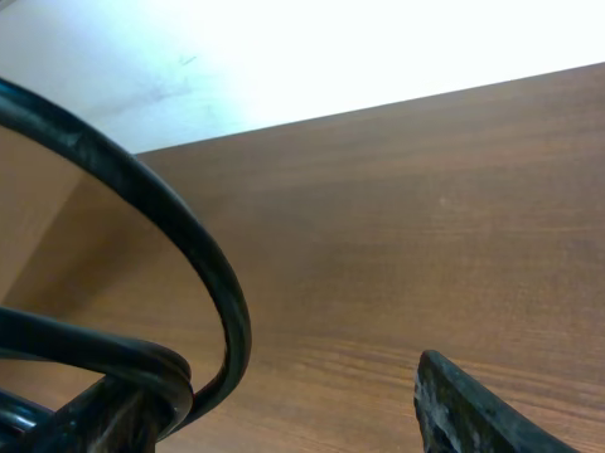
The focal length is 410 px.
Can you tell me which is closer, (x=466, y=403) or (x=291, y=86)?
(x=466, y=403)

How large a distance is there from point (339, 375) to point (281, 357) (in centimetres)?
7.8

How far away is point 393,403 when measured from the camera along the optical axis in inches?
15.79

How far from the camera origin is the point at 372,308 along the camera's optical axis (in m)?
0.47

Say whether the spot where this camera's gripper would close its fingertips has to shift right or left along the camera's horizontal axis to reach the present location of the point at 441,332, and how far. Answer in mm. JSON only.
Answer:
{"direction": "right", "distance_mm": 143}

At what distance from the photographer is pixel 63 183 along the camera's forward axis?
100.1 cm

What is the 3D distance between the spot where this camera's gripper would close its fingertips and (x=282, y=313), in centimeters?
43.1

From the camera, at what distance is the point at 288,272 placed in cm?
55.3

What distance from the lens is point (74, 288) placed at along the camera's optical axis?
2.518 feet

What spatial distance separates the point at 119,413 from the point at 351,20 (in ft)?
1.87

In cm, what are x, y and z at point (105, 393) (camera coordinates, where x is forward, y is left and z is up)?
(6.9, 3.4, -2.9)

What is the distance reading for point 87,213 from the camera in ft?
2.99

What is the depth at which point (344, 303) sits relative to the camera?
48.7 centimetres

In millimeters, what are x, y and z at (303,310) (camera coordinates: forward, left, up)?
(508, -1, -104)

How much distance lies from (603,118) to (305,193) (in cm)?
37.8

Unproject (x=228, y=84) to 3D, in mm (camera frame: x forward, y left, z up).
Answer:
(698, 126, 243)

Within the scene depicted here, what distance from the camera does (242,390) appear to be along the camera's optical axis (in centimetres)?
48.4

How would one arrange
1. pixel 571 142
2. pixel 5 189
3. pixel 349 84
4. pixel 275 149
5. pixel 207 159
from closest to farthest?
1. pixel 571 142
2. pixel 349 84
3. pixel 275 149
4. pixel 207 159
5. pixel 5 189

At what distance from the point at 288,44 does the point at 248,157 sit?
0.705ft

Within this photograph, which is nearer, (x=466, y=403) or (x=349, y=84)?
(x=466, y=403)

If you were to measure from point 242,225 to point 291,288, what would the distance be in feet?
0.53

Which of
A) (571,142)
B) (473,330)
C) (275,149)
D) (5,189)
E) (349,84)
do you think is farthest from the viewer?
(5,189)

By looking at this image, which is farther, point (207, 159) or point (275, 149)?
point (207, 159)

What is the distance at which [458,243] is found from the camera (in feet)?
1.52

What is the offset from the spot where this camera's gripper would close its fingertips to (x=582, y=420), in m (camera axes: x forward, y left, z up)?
(0.234, -0.226, -0.122)

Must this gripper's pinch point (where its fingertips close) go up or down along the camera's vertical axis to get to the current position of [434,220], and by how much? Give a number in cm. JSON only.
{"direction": "up", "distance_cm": 4.1}

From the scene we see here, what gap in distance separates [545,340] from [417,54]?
0.39 m
